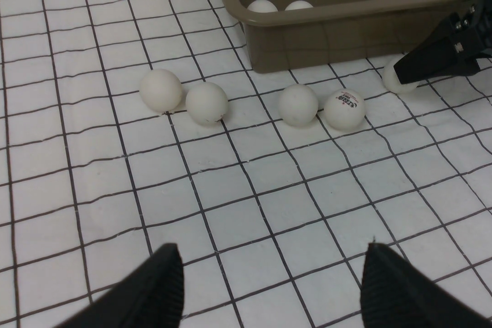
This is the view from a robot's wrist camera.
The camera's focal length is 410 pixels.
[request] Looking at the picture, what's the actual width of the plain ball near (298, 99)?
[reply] about 3.9 cm
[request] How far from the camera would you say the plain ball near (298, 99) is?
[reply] about 39.4 cm
